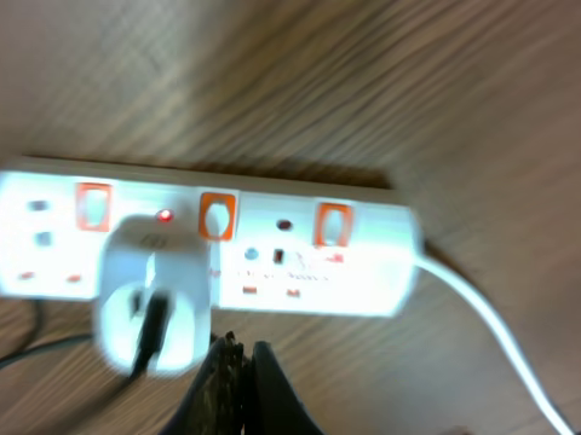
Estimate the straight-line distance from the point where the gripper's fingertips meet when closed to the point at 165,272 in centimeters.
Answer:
6.8

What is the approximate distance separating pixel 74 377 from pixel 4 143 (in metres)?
0.165

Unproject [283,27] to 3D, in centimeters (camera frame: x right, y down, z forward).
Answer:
(-0.3, -7.9, 16.2)

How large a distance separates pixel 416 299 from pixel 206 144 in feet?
0.526

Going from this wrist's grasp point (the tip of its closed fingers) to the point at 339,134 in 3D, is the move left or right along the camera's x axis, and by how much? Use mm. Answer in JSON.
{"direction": "right", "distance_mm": 33}

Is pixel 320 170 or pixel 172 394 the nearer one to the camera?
pixel 320 170

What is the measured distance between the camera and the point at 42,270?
0.572 ft

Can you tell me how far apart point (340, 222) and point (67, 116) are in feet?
0.437

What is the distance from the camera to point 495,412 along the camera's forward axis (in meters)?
0.324

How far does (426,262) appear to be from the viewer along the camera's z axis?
0.227 meters

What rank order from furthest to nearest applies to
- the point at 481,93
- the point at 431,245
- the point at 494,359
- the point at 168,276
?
1. the point at 494,359
2. the point at 431,245
3. the point at 481,93
4. the point at 168,276

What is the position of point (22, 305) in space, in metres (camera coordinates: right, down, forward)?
(-0.157, 0.052, 0.214)

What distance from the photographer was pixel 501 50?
0.594ft

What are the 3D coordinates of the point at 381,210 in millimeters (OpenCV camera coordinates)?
(42, -3, 188)

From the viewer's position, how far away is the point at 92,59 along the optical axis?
15.7cm

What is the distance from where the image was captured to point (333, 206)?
0.601 feet

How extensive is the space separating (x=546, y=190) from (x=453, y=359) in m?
0.132

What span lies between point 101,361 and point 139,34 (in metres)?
0.202

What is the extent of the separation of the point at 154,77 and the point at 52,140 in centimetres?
5.7

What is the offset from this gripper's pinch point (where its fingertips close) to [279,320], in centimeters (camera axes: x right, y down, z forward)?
(0.2, 3.0, 15.2)

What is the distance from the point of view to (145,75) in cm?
16.3

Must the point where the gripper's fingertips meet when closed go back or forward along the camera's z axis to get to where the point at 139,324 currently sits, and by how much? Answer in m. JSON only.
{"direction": "forward", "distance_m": 0.060}

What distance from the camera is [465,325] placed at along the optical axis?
0.884 ft

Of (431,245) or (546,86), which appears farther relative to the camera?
(431,245)

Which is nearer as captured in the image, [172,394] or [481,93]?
[481,93]

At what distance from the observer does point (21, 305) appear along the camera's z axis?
214 mm

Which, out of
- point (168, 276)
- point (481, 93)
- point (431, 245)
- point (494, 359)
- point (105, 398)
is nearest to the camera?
point (168, 276)
